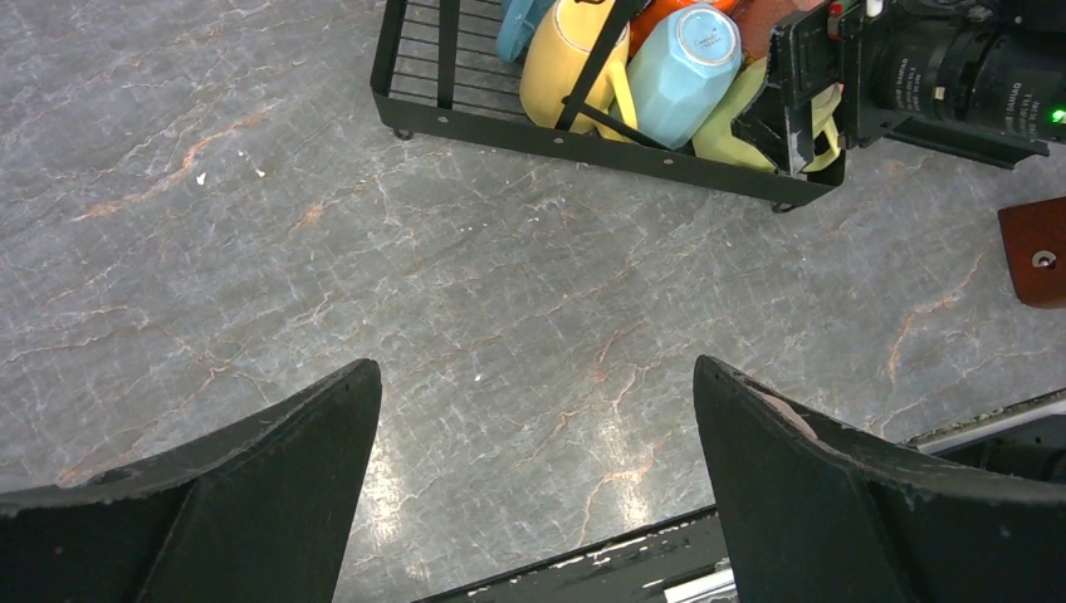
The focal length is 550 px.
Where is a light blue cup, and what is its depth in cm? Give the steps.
Position in the image: (683, 69)
Edges: (642, 44), (719, 98)
Apparent size = sqrt((719 - 642)^2 + (98 - 44)^2) = 94 px
Actual size ≈ 7.1 cm
Distance from the camera = focal length * actual size / apparent size = 550 * 7.1 / 94 = 41.5 cm
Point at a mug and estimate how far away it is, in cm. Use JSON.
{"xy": [719, 147], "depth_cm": 46.4}
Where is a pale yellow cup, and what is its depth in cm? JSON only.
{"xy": [549, 78], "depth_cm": 41.9}
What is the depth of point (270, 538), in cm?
8.9
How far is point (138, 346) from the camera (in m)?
0.429
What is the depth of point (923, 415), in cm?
52.5
